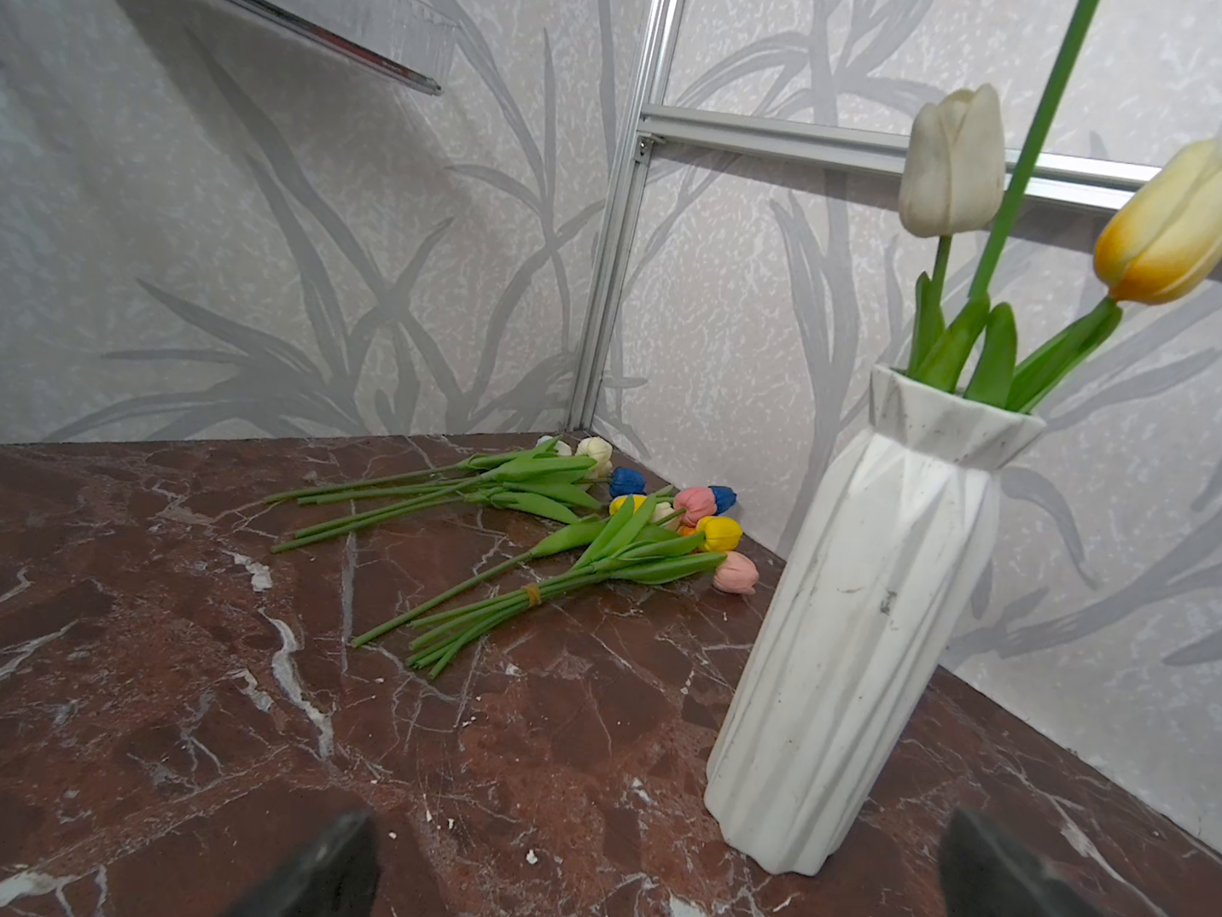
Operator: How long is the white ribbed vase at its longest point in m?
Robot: 0.235
